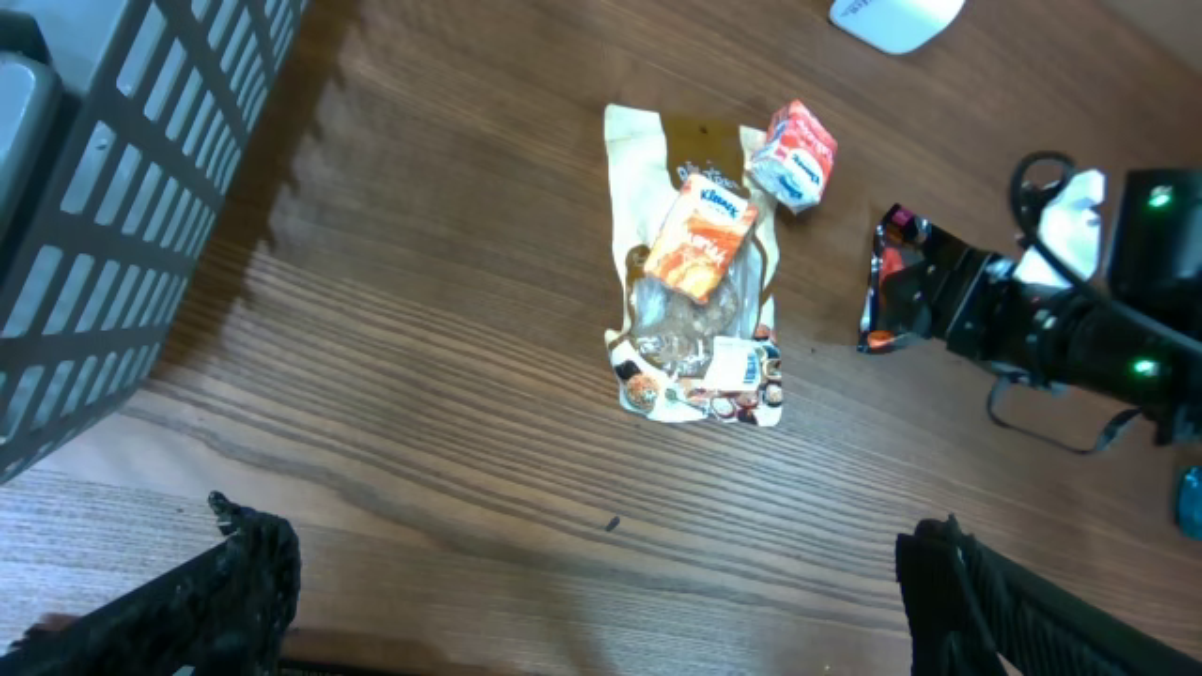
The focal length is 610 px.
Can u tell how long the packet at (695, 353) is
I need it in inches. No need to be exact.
9 in
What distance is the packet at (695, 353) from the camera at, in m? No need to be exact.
0.43 m
